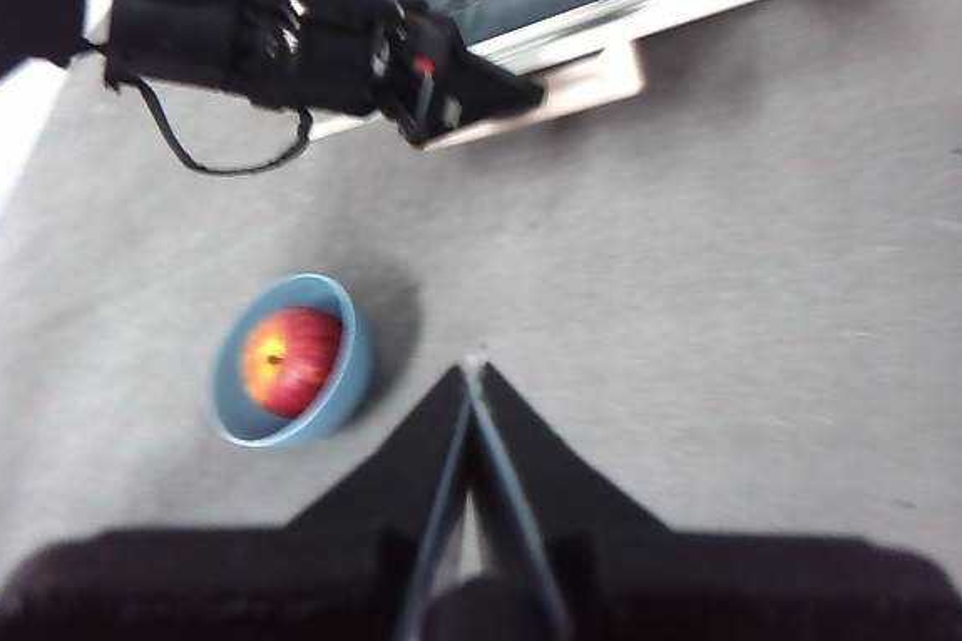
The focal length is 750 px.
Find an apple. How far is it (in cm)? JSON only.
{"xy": [288, 352], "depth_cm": 48.3}
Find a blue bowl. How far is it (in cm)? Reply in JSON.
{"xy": [248, 424], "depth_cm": 50.1}
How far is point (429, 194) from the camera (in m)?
0.579
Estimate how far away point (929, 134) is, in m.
0.409
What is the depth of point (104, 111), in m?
0.937
